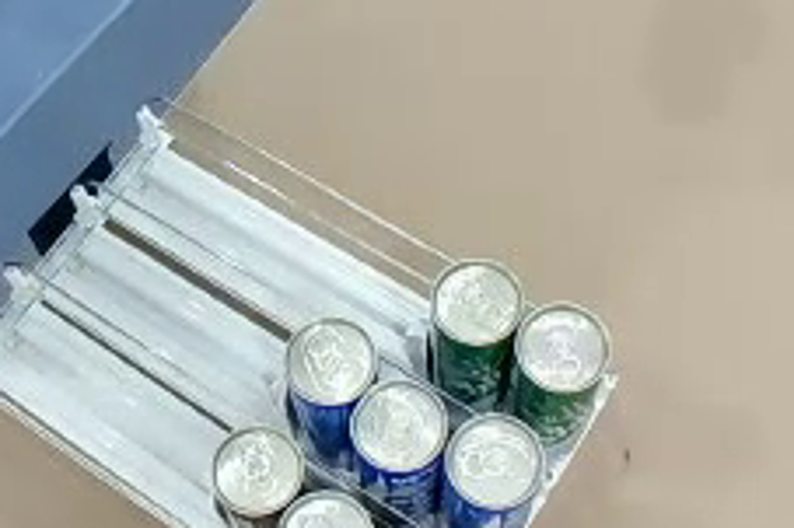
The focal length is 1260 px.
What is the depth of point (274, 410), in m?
0.809
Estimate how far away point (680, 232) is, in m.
0.830
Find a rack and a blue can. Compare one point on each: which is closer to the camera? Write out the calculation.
Rack: at (134, 344), depth ≈ 84.4 cm
Blue can: at (400, 424), depth ≈ 65.1 cm
Depths: 65.1 < 84.4
Answer: blue can
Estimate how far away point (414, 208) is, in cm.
86.7
